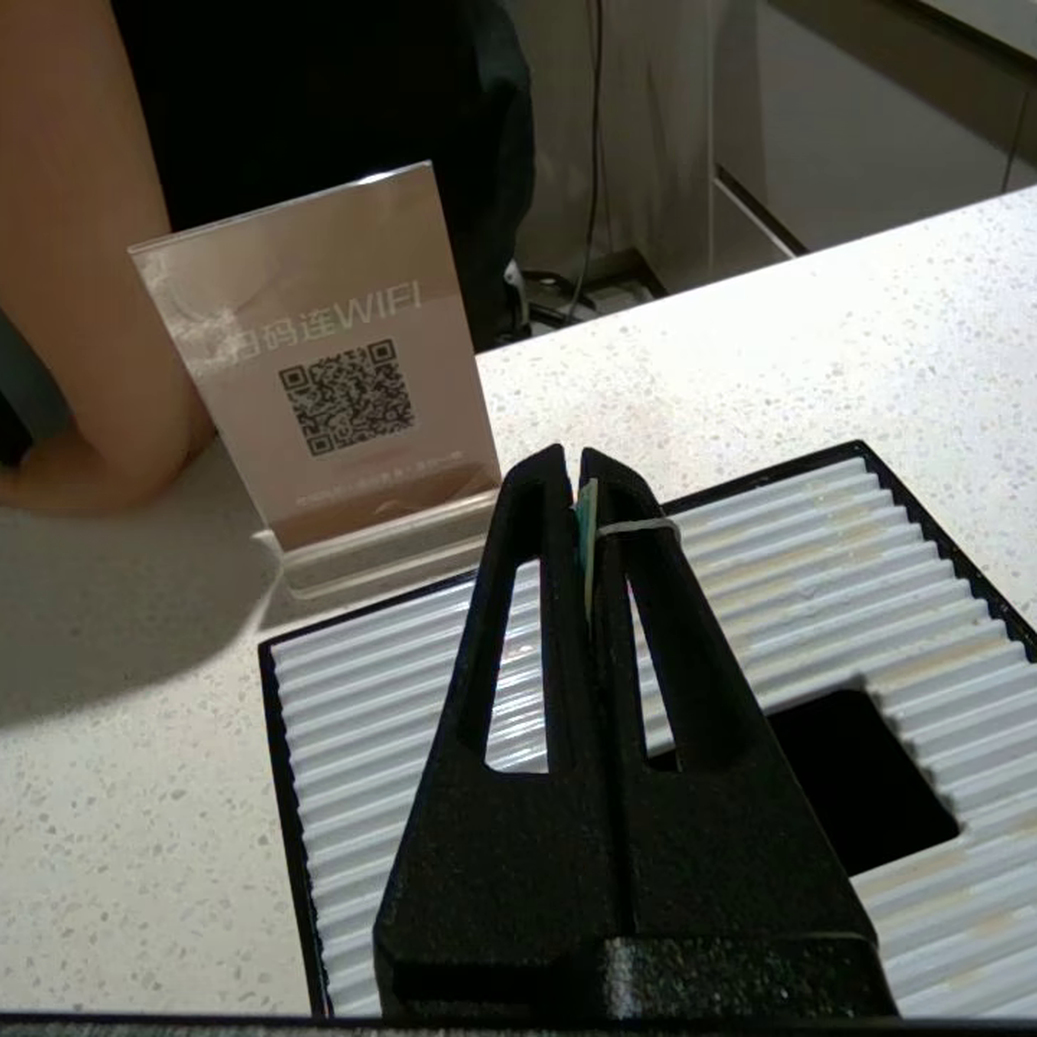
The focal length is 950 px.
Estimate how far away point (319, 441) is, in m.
0.37
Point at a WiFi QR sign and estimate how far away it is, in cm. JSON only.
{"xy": [319, 347], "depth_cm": 34.4}
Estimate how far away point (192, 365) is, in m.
0.34
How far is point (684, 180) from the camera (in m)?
1.46
